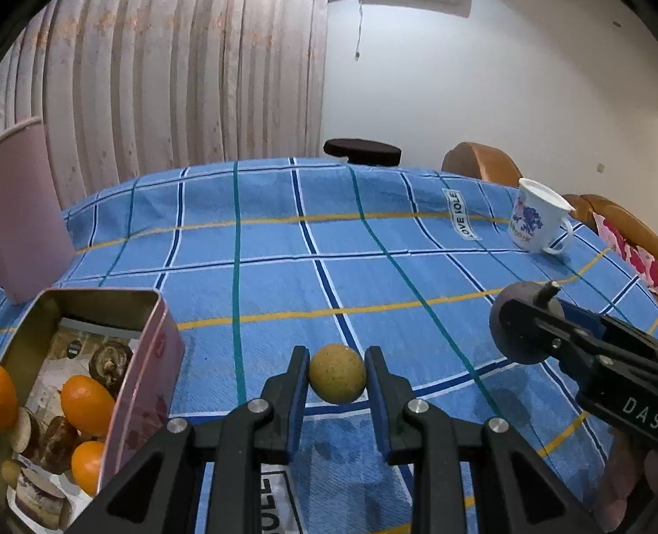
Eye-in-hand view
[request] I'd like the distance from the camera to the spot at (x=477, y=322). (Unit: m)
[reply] 0.206 meters
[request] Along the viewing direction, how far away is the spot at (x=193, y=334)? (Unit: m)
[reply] 0.176 meters
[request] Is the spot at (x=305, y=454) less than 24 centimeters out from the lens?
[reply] yes
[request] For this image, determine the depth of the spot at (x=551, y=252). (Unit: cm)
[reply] 32.0 centimeters
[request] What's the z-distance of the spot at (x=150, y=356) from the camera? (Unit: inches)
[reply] 4.7 inches
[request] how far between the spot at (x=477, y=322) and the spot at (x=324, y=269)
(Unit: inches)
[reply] 5.8 inches
